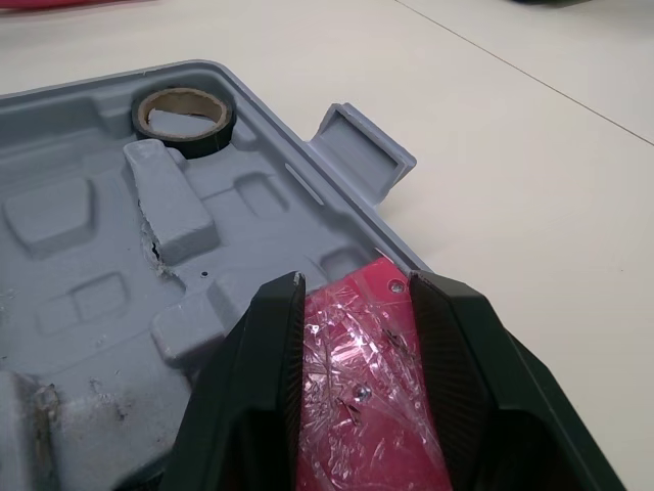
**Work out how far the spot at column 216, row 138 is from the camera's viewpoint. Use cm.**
15.6 centimetres

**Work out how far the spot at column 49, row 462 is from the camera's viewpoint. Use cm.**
8.5 centimetres

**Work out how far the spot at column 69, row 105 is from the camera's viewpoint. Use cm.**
15.9 centimetres

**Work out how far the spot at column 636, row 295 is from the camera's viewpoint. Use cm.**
13.9 centimetres

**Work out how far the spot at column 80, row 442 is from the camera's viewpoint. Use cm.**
9.0 centimetres

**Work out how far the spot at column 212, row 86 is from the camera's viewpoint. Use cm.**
17.9 centimetres

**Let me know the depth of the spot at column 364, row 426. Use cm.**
8.2 centimetres

